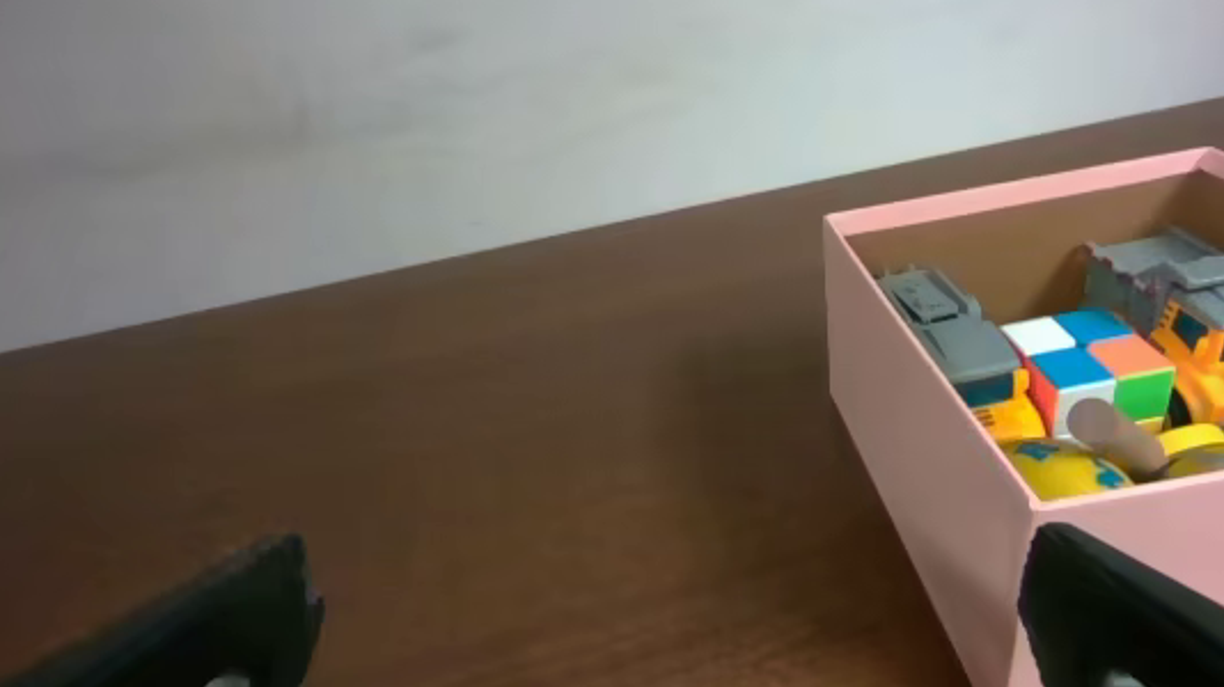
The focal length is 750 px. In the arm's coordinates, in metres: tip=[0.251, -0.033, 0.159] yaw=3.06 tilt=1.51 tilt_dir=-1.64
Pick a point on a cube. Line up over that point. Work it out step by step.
Cube: pixel (1092, 362)
Going straight down, the gripper lands: below the image
Offset right in the image ≈ 0.157 m
Offset up in the image ≈ 0.188 m
Image right, in the arm's axes = (cos(yaw), sin(yaw)) = (cos(3.06), sin(3.06)) = (-0.997, 0.082)
Image up, in the arm's axes = (-sin(yaw), cos(yaw)) = (-0.082, -0.997)
Move = offset right · image right + offset up · image up = 0.157 · (-0.997, 0.082) + 0.188 · (-0.082, -0.997) = (-0.172, -0.175) m
New position = tip + move = (0.251, -0.033) + (-0.172, -0.175) = (0.079, -0.208) m
Length of the move = √((-0.172)² + (-0.175)²) = 0.245 m
Lined up before moving (within 0.02 m)? 0.245 ≥ 0.02, so no
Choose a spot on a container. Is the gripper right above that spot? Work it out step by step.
Container: pixel (915, 440)
Going straight down, the gripper lands: below the image
Offset right in the image ≈ 0.071 m
Offset up in the image ≈ 0.138 m
Image right, in the arm's axes = (cos(yaw), sin(yaw)) = (cos(3.06), sin(3.06)) = (-0.997, 0.082)
Image up, in the arm's axes = (-sin(yaw), cos(yaw)) = (-0.082, -0.997)
Move = offset right · image right + offset up · image up = 0.071 · (-0.997, 0.082) + 0.138 · (-0.082, -0.997) = (-0.082, -0.132) m
New position = tip + move = (0.251, -0.033) + (-0.082, -0.132) = (0.169, -0.165) m
Length of the move = √((-0.082)² + (-0.132)²) = 0.155 m
Lined up (within 0.02 m)? 0.155 ≥ 0.02, so no
